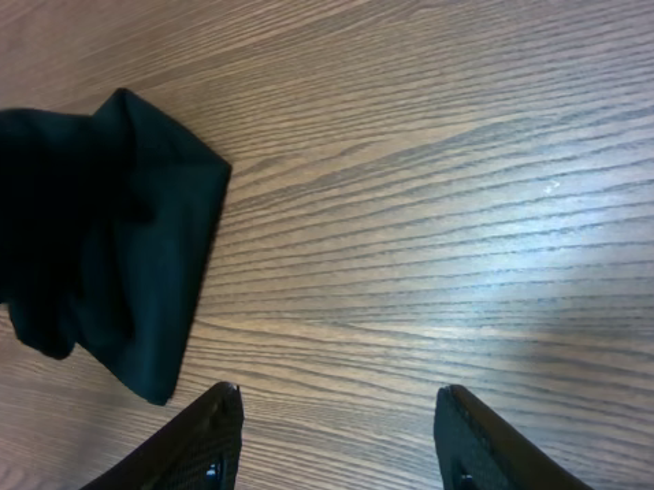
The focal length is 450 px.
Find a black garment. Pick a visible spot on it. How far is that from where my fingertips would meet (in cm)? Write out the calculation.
Where the fingertips would meet: pixel (335, 407), depth ~ 9.5 cm
Black garment: pixel (119, 216), depth ~ 38.2 cm
Forward = object depth - fingertip depth = 38.2 - 9.5 = 28.7 cm
Right of the fingertips ~ -18.7 cm
Down from the fingertips ~ -5.9 cm
Total distance = sqrt(forward**2 + right**2 + down**2) = sqrt(28.7**2 + (-18.7)**2 + (-5.9)**2) = 34.8 cm
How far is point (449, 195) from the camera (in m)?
0.270
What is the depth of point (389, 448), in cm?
27.9
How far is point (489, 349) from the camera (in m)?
0.255
